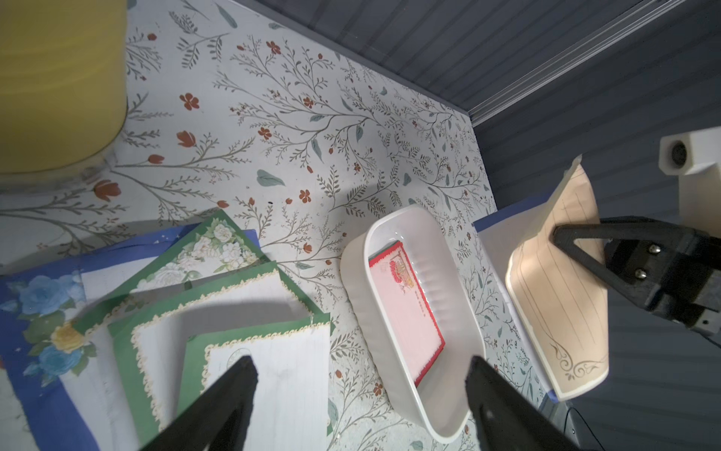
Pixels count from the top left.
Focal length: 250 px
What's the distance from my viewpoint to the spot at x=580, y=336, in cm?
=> 22.1 cm
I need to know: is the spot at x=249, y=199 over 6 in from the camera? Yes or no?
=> yes
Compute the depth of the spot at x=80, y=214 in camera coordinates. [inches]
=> 7.1 in
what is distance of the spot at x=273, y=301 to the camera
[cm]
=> 24.5 cm
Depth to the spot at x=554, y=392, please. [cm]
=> 22.5 cm
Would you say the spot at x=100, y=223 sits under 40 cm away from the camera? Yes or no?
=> yes
